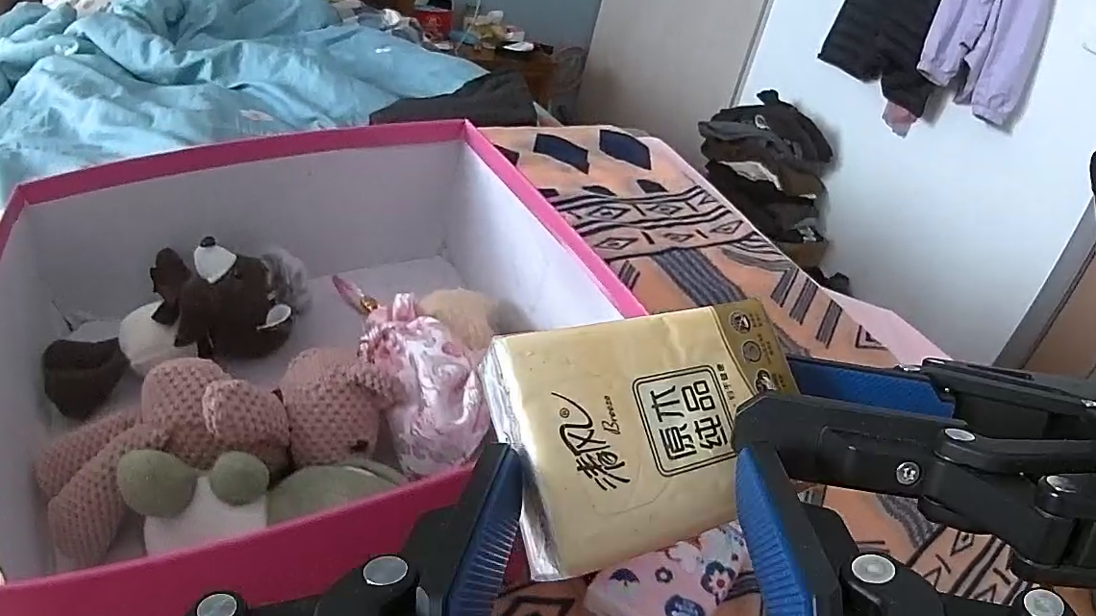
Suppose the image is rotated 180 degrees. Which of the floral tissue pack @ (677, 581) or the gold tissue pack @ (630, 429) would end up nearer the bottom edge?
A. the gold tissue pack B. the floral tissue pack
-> A.
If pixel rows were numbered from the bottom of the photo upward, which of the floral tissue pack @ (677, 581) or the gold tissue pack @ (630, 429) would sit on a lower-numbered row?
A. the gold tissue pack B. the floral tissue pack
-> B.
